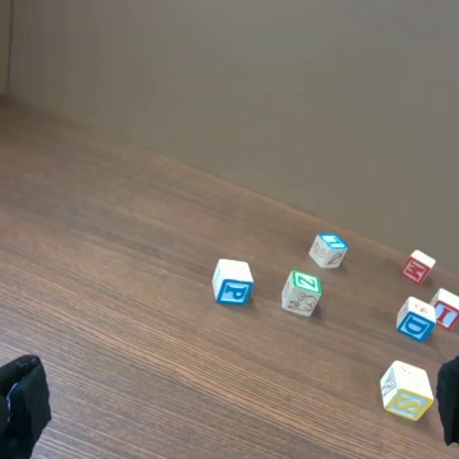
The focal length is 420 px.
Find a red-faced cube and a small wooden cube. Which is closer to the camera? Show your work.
Red-faced cube: at (446, 304), depth ≈ 47.0 cm
Small wooden cube: at (407, 394), depth ≈ 33.1 cm
Comparison: 33.1 < 47.0
Closer: small wooden cube
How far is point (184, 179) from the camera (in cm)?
60.3
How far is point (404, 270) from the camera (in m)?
0.56
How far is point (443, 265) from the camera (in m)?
0.62
